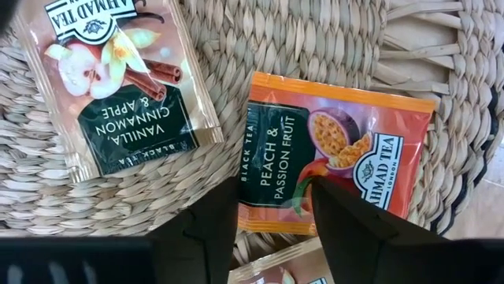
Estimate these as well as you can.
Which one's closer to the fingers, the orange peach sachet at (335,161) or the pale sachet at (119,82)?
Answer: orange peach sachet
